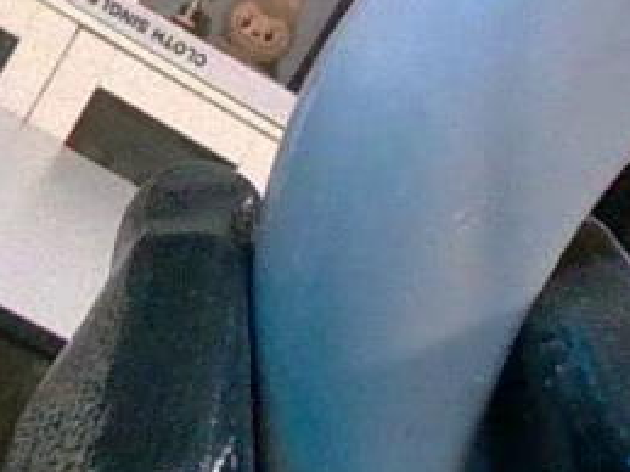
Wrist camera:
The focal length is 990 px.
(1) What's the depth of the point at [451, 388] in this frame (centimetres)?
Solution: Roughly 6.8 centimetres.
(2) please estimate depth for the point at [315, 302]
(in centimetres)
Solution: The point at [315, 302] sits about 6.7 centimetres away.
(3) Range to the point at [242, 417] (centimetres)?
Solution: 6.0 centimetres.
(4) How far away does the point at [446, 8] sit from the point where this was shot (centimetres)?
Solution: Roughly 6.3 centimetres.
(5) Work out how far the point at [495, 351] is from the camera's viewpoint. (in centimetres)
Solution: Approximately 6.8 centimetres.
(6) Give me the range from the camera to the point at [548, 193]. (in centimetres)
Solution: The depth is 6.5 centimetres.
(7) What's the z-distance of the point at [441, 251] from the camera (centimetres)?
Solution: Approximately 6.4 centimetres.
